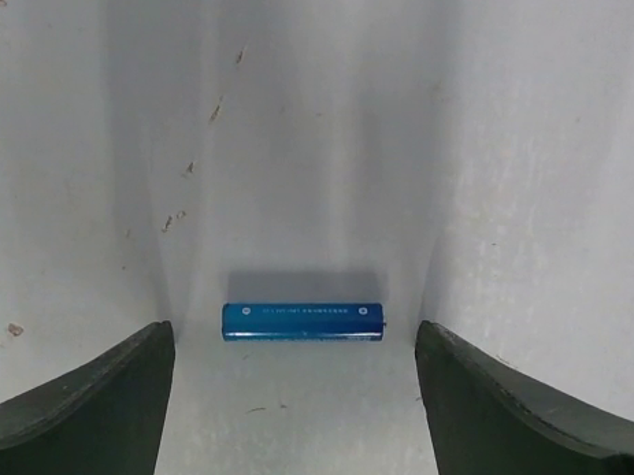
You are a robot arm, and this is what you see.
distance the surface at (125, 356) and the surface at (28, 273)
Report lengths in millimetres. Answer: Somewhere around 55 mm.
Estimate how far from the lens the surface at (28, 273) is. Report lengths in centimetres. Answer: The camera is 14.5 cm from the surface at (28, 273).
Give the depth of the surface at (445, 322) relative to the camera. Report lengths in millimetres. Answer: 151 mm.
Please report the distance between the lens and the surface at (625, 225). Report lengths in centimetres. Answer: Looks like 14.4 cm.
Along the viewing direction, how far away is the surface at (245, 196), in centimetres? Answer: Roughly 14.1 cm from the viewpoint.
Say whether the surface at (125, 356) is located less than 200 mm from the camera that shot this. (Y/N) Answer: Y
